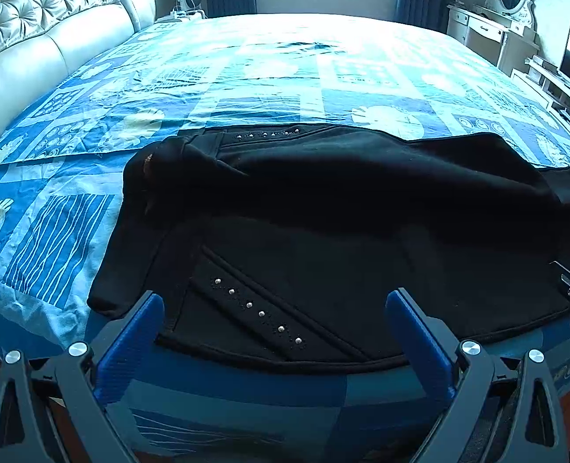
Prompt: Give the 3D distance separating the point at (x=500, y=139) and the point at (x=111, y=123).
Response: 65.8cm

Prompt: Give the 3D distance separating the point at (x=476, y=370) and the point at (x=359, y=131).
Response: 33.4cm

Prompt: Give the 3D distance separating the point at (x=147, y=14) and the point at (x=480, y=310).
Response: 193.2cm

